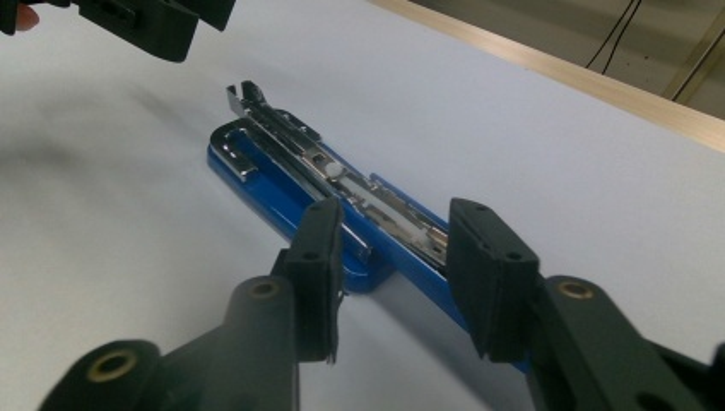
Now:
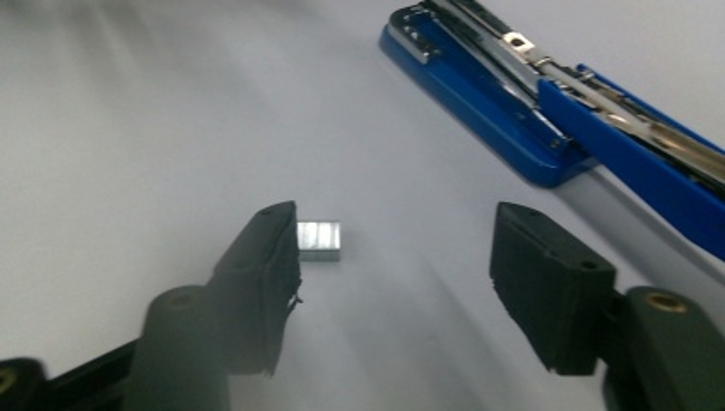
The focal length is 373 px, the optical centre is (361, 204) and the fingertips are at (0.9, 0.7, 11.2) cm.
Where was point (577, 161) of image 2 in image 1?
[380, 267]
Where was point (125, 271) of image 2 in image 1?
out of view
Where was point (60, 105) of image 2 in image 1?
out of view
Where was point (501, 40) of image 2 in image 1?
[304, 157]
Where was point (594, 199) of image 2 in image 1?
[402, 302]
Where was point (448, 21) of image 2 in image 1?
[260, 138]
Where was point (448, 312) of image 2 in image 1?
out of view
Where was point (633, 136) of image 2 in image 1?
[410, 245]
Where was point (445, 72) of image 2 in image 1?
[263, 187]
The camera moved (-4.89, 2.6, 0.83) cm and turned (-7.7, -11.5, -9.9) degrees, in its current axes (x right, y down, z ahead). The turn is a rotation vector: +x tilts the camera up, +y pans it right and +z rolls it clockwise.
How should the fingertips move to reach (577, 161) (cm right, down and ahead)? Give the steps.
Same point in image 1: (380, 267)
Lens distortion: small
With the camera's turn undone = (380, 267) rotated by (7.7, 11.5, 9.9) degrees = (449, 226)
Shift in x = 449 - 577 = -128 px
Pixels from centre = 449 - 361 = 88 px
Depth = (focal length × move right - pixels from centre × move ahead) / shift = (373 × (-4.89) - 88 × 0.83) / (-128) = (-1823.97 - 73.04) / (-128) = -1897.01 / (-128) = 14.8 cm
Right of the camera = (x - centre x) × depth / focal length = (577 - 361) × 14.8 / 373 = 8.6 cm
Down from the camera = (y - centre y) × depth / focal length = (161 - 204) × 14.8 / 373 = -1.7 cm
Offset = (right, down, depth) - fingertips = (8.6, -1.7, 14.8) - (0.9, 0.7, 11.2) = (7.7, -2.4, 3.6) cm
Between the fingers? no
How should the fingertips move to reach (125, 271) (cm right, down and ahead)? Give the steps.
Same point in image 1: out of view, so can't triangulate
Depth ≈ 13.3 cm
Right of the camera = (x - centre x) × depth / focal length = (125 - 361) × 13.3 / 373 = -8.4 cm
Down from the camera = (y - centre y) × depth / focal length = (271 - 204) × 13.3 / 373 = 2.4 cm
Offset = (right, down, depth) - fingertips = (-8.4, 2.4, 13.3) - (0.9, 0.7, 11.2) = (-9.3, 1.7, 2.1) cm
Between the fingers? no
